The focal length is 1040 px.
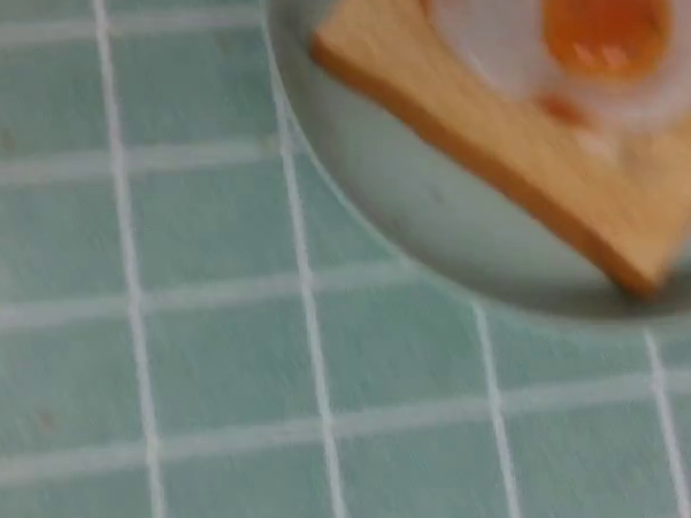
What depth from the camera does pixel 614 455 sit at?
29.5 centimetres

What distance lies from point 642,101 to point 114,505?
0.18 m

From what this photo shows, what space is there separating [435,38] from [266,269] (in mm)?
82

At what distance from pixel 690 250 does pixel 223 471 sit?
0.493 feet

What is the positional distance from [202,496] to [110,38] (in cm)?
14.1

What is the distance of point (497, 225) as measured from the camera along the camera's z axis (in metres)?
0.31

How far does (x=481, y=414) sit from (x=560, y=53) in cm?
10.4

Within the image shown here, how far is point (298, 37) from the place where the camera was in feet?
1.01

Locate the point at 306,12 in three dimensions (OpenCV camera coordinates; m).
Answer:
(-0.012, -0.073, 0.315)

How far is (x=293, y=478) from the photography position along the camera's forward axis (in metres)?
0.28

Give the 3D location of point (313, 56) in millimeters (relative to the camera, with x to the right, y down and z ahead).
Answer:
(-9, -58, 306)

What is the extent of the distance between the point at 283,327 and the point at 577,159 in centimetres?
9.6

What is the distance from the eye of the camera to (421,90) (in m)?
0.29

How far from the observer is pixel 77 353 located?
29.1 cm

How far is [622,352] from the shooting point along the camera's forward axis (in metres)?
0.30

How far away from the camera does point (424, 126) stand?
302mm

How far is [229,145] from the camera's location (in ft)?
1.02

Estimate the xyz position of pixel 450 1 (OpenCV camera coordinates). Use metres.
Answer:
(0.030, -0.073, 0.302)
